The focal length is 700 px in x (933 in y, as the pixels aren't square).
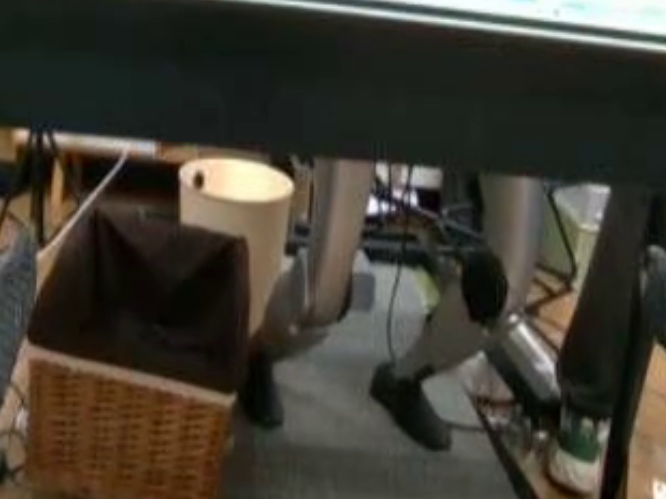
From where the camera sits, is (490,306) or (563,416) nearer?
(490,306)

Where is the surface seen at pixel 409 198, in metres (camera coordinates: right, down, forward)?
(0.255, -0.130, 2.407)

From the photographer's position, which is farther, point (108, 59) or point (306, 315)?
point (306, 315)

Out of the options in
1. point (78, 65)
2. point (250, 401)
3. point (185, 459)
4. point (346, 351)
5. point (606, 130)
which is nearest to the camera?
point (78, 65)

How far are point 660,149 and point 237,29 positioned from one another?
16.7 cm

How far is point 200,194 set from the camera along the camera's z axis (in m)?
1.36

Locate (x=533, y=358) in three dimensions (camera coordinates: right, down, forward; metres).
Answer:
(0.440, 0.179, 1.587)

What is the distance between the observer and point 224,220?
4.476ft

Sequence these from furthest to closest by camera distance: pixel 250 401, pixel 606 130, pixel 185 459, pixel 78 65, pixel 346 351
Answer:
1. pixel 346 351
2. pixel 250 401
3. pixel 185 459
4. pixel 606 130
5. pixel 78 65

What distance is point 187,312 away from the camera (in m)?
1.35

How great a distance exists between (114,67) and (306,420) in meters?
1.12

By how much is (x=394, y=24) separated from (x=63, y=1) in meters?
0.11

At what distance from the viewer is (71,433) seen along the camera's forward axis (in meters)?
0.98

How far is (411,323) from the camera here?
171.8 cm

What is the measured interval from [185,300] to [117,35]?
3.751ft

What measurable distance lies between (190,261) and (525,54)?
3.709ft

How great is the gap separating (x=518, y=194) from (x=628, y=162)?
33.19 inches

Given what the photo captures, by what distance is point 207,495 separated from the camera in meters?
1.04

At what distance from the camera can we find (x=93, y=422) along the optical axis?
3.217 ft

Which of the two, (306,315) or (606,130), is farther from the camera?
(306,315)

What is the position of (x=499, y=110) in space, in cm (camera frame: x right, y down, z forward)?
(6.1, -3.8, 26.3)

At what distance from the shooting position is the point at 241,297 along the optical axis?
3.911ft

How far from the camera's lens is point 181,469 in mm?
1016
